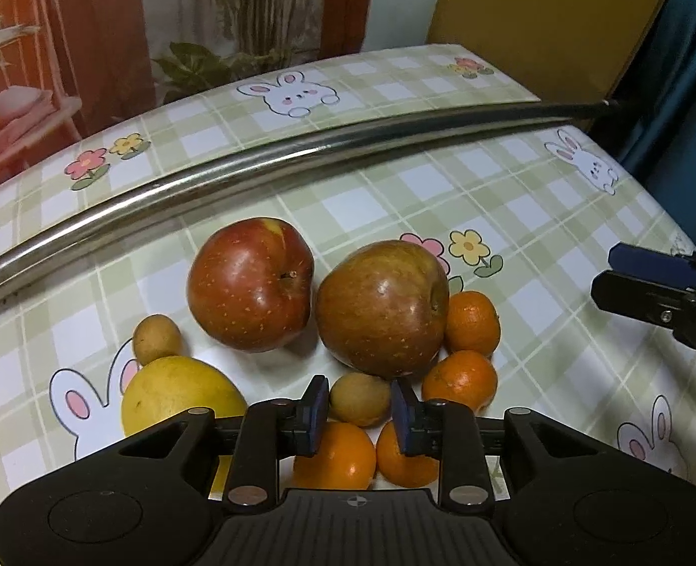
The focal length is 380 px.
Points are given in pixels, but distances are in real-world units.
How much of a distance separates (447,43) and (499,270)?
452 millimetres

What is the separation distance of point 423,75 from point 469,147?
14.3cm

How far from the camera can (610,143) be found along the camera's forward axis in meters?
0.51

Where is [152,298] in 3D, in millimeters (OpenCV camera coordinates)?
(-111, 8, 192)

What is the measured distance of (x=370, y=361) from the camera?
0.15m

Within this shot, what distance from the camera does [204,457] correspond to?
3.21 inches

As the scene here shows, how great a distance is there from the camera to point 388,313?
0.15m

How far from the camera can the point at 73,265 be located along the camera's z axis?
194 mm

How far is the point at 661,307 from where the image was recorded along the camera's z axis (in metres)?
0.12

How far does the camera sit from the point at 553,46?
41.3 cm

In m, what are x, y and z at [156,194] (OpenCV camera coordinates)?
(-0.117, -0.054, 0.202)

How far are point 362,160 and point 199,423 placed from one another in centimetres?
23.4

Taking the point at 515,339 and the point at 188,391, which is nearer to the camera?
the point at 188,391

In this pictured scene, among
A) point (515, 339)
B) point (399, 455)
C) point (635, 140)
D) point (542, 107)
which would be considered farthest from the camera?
point (635, 140)

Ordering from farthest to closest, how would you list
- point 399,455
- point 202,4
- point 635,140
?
point 635,140
point 202,4
point 399,455

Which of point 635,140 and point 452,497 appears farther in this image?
point 635,140

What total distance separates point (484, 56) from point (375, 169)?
0.39 m

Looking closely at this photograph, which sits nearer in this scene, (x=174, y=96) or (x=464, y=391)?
(x=464, y=391)

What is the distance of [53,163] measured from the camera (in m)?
0.25

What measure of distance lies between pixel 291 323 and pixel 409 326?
0.05 metres

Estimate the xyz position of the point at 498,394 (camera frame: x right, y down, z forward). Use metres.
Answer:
(0.084, 0.062, 0.191)

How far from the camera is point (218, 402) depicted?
0.419 feet

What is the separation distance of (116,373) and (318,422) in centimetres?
12.7
